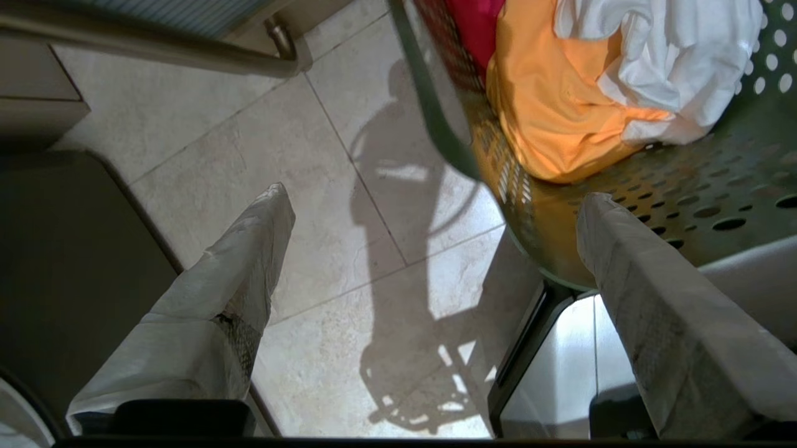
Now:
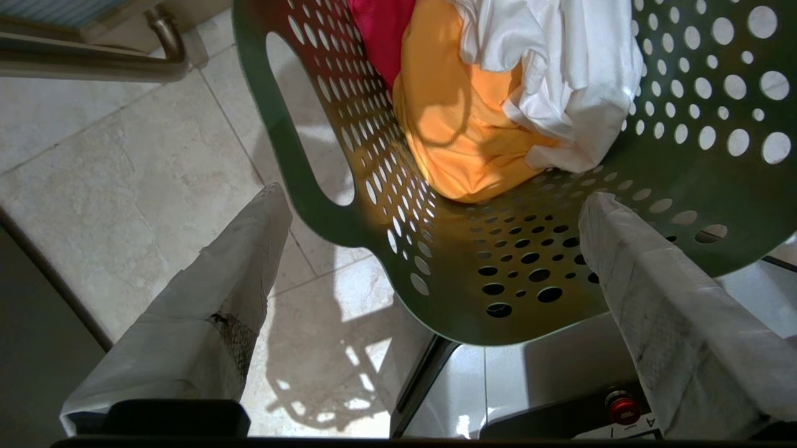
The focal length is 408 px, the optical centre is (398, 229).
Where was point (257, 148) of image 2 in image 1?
[353, 141]
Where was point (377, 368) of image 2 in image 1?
[466, 360]
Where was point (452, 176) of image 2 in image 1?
[546, 155]
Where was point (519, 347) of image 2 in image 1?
hidden
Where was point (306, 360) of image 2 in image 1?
[393, 349]
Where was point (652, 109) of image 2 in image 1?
[775, 62]
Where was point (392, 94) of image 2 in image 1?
[485, 78]
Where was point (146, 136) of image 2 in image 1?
[256, 136]
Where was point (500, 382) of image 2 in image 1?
[607, 350]
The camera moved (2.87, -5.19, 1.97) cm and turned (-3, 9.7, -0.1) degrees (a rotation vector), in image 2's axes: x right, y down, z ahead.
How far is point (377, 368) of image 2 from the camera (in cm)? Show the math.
In image 1: (466, 360)
Lens distortion: small
Without the rotation = (466, 360) rotated by (3, -9.7, 0.1) degrees = (396, 335)
Shift in y = 335 − 368 = -33 px
Pixels from centre = 335 − 229 = 106 px
Depth = (focal length × move down − pixels from centre × move ahead) ÷ shift = (408 × (-5.19) − 106 × 1.97) ÷ (-33) = (-2117.52 − 208.82) ÷ (-33) = -2326.34 ÷ (-33) = 70.5 cm
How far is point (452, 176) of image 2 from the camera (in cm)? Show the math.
In image 1: (546, 155)
Lens distortion: small
Without the rotation = (546, 155) rotated by (3, -9.7, 0.1) degrees = (473, 137)
Shift in y = 137 − 176 = -39 px
Pixels from centre = 137 − 229 = -92 px
Depth = (focal length × move down − pixels from centre × move ahead) ÷ shift = (408 × (-5.19) − (-92) × 1.97) ÷ (-39) = (-2117.52 − (-181.24)) ÷ (-39) = -1936.28 ÷ (-39) = 49.6 cm
